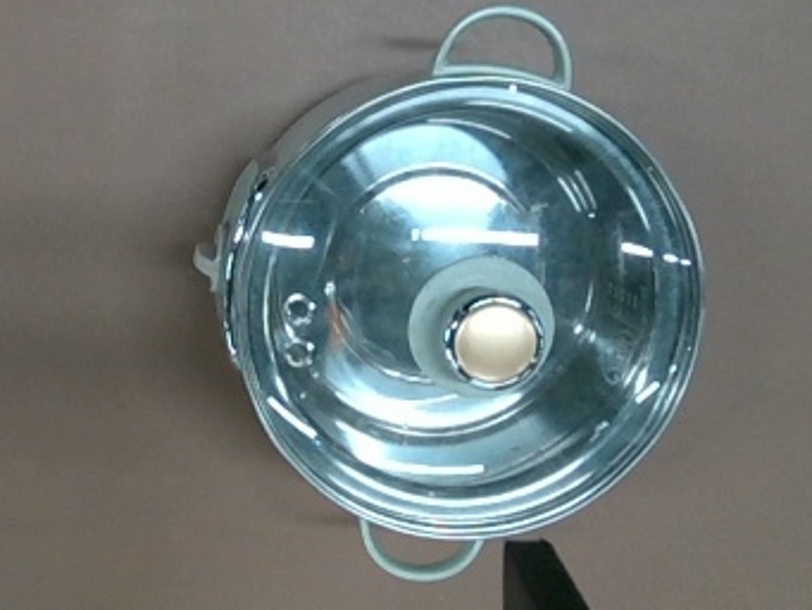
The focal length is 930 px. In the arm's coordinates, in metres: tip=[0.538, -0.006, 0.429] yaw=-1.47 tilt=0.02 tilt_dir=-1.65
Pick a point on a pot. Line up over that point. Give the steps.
Pot: pixel (456, 268)
Going straight down, the gripper lands at: (256, 268)
Offset right in the picture ≈ 0.094 m
Offset up in the picture ≈ 0.005 m
Picture right, in the arm's axes = (cos(yaw), sin(yaw)) = (cos(-1.47), sin(-1.47)) = (0.101, -0.995)
Picture up, in the arm's axes = (-sin(yaw), cos(yaw)) = (0.995, 0.101)
Move = offset right × picture right + offset up × picture up = 0.094 × (0.101, -0.995) + 0.005 × (0.995, 0.101) = (0.014, -0.093) m
Goal = tip + move = (0.538, -0.006) + (0.014, -0.093) = (0.552, -0.099) m
Length of the move = √(0.014² + (-0.093)²) = 0.094 m
Lined up before moving (within 0.02 m)? 0.094 ≥ 0.02, so no
